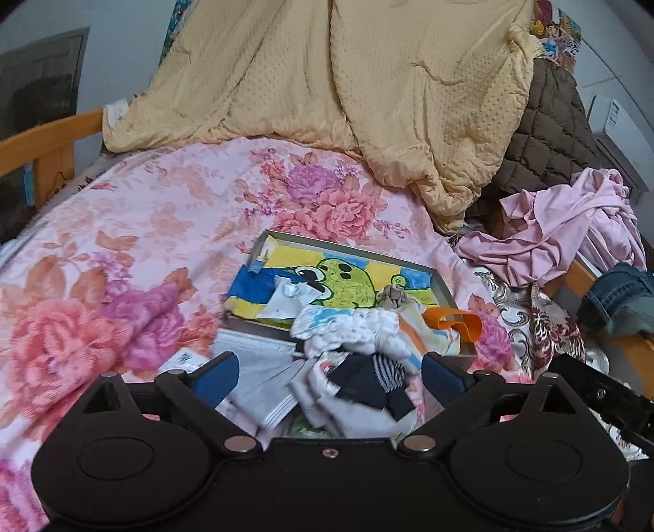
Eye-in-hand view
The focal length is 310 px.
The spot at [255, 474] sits 49 millimeters from the camera.
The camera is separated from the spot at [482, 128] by 683 millimeters.
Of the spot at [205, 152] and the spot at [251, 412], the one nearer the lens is the spot at [251, 412].
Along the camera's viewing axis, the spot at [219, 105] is 695 millimeters out.
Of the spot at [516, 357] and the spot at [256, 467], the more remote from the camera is the spot at [516, 357].
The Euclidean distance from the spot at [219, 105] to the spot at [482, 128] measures 723 millimeters.
